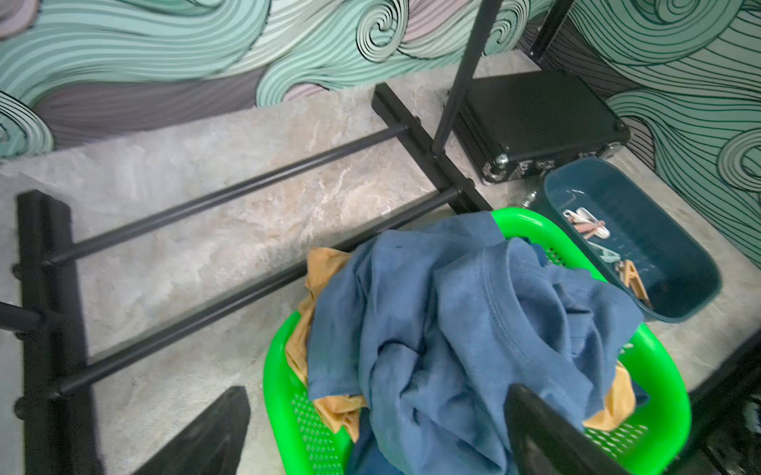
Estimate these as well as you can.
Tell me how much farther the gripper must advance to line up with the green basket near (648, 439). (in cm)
The green basket near (648, 439) is 8.4 cm ahead.

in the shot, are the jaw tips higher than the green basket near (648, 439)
Yes.

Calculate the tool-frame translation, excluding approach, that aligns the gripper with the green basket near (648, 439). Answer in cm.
Go 26.0 cm to the right and 18.2 cm down.

